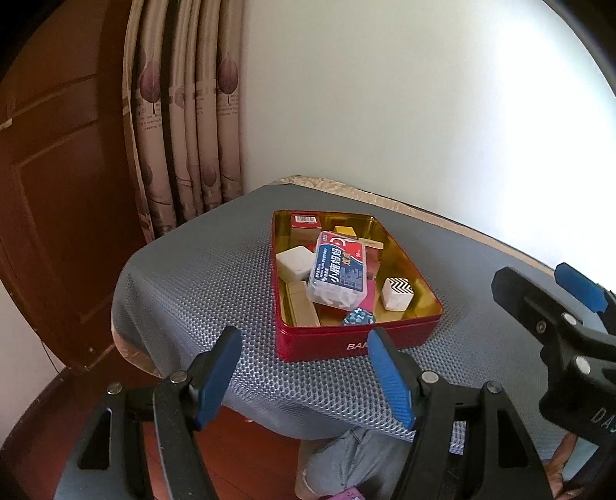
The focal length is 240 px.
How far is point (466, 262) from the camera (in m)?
0.40
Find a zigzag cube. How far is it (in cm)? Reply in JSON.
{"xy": [397, 294], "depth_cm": 26.7}
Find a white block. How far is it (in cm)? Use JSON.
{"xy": [293, 264], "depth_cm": 29.3}
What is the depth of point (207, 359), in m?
0.08
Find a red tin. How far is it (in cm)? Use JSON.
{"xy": [348, 339], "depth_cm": 20.5}
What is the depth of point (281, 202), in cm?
54.0
